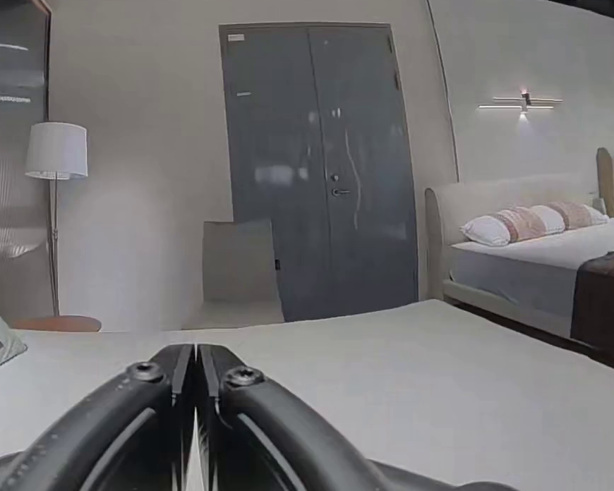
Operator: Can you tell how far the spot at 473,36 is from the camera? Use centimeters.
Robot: It's 323.4 cm away.
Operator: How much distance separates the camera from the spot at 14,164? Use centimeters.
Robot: It's about 194.7 cm away.
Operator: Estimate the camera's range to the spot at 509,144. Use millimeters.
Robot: 3374 mm from the camera.
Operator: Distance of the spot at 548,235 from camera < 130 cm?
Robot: No
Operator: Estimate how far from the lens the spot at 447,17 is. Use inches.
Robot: About 124.2 in.
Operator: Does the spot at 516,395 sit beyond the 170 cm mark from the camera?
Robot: No
